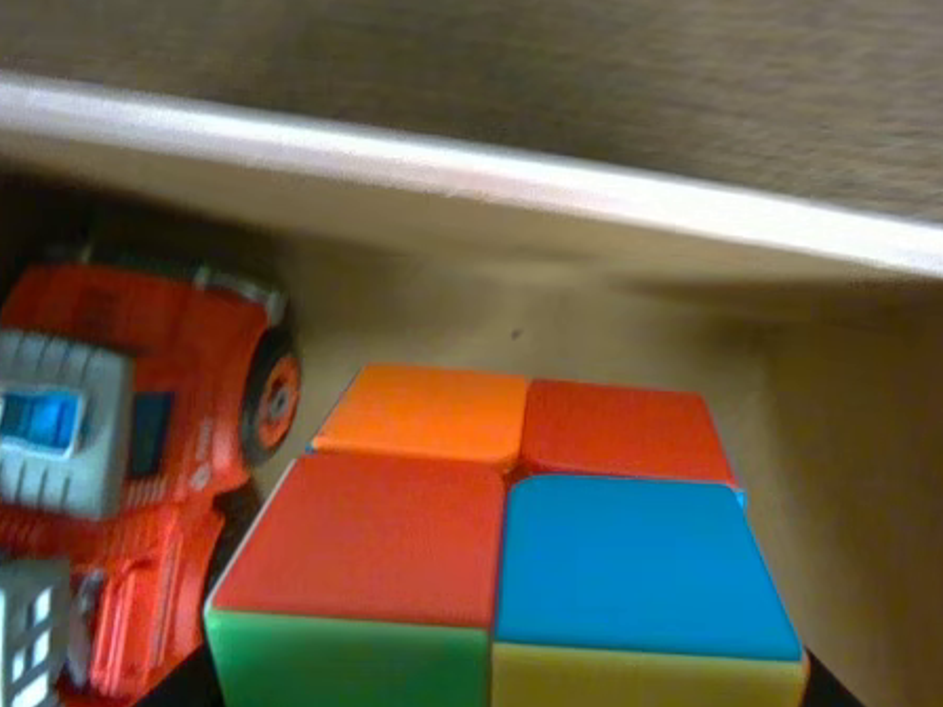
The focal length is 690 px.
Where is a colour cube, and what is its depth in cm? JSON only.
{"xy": [495, 586], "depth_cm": 6.6}
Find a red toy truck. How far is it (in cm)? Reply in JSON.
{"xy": [91, 415], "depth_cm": 11.7}
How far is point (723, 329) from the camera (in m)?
0.176
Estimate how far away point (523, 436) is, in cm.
8.8
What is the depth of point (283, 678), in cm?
6.3
